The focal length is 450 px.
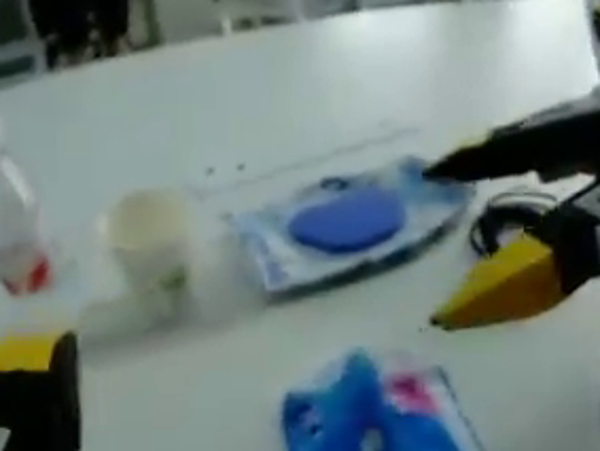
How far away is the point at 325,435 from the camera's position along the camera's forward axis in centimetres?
24.2

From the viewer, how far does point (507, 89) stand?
63.2 cm

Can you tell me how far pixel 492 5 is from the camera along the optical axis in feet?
3.889

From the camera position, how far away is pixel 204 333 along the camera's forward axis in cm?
31.9

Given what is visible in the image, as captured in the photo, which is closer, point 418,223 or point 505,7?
point 418,223

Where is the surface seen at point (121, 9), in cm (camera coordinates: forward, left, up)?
(185.9, 87.9, 99.1)

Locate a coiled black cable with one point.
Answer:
[512,219]

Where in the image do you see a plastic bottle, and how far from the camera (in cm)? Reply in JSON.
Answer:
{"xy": [7, 212], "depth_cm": 23.5}

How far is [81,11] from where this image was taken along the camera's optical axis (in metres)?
1.766

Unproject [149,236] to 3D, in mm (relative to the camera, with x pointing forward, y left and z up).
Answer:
(293, 101, -9)

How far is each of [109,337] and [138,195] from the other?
0.111 metres

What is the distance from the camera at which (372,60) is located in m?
0.769

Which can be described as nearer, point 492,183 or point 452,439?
point 452,439

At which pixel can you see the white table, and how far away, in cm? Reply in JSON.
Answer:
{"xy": [280, 106], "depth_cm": 62.0}

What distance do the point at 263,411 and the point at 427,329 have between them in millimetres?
127

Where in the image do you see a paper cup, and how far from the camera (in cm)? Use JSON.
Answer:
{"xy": [151, 244], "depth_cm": 28.6}

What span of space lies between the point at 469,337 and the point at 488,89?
1.574 feet

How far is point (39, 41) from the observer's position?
6.080ft

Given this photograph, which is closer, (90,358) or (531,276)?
(531,276)

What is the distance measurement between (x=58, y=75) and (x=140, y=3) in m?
2.248

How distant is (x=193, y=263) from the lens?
37.8 cm
